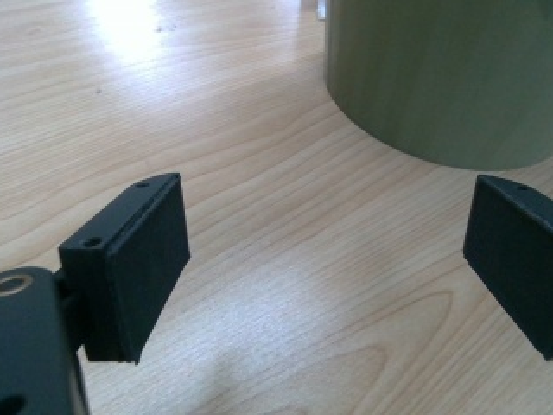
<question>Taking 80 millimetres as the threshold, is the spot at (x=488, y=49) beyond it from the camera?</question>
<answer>yes</answer>
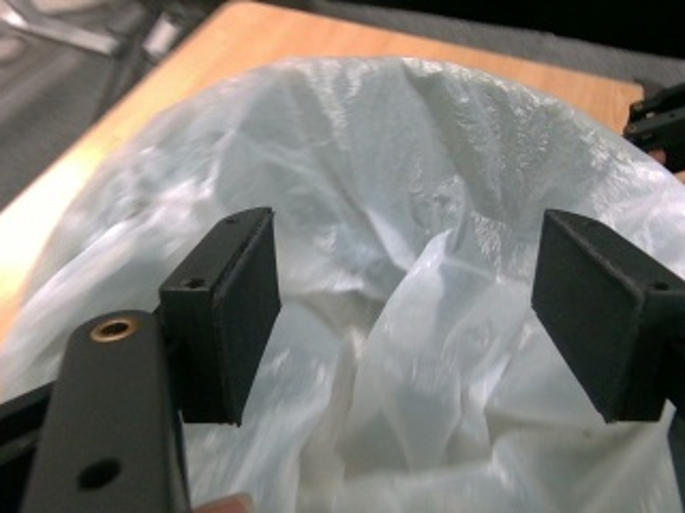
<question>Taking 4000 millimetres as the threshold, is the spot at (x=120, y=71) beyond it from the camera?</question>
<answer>no</answer>
